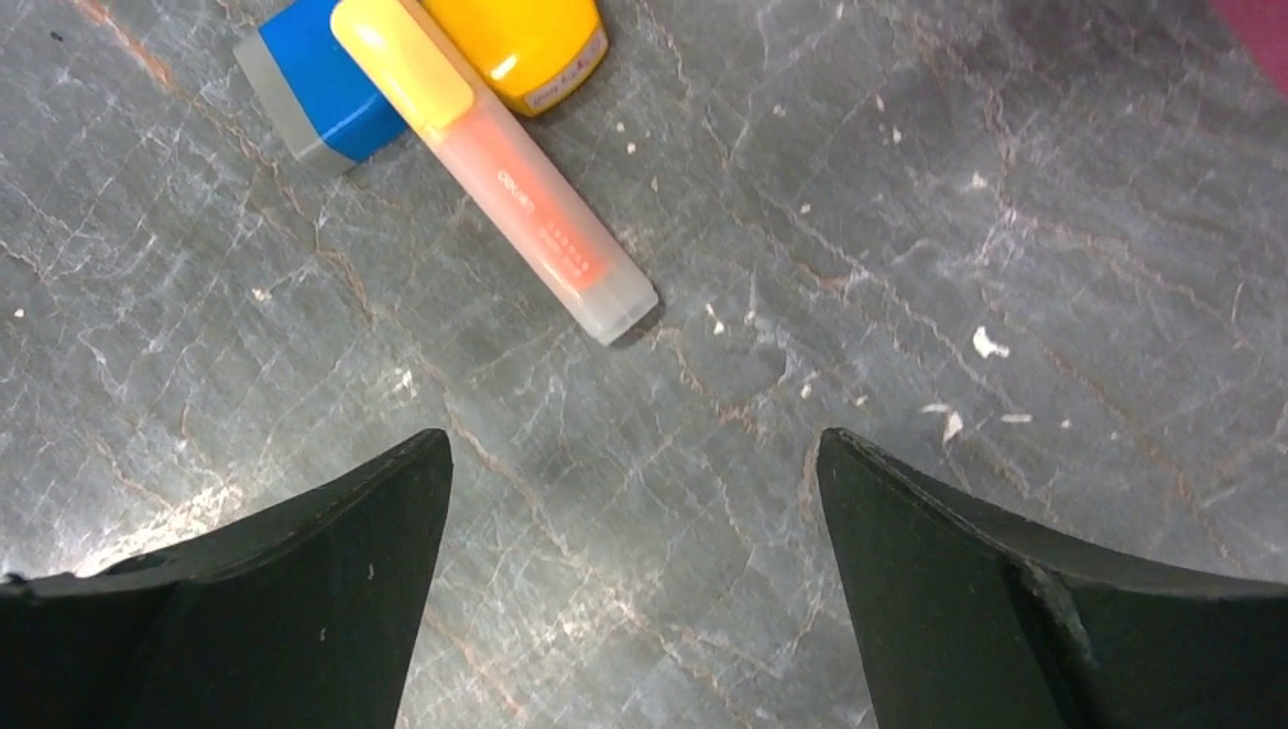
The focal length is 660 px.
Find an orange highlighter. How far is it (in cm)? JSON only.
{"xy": [391, 37], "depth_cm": 17.3}
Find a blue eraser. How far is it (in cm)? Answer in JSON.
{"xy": [333, 117], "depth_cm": 19.0}
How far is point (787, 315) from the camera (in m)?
0.19
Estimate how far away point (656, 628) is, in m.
0.20
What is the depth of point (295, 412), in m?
0.22
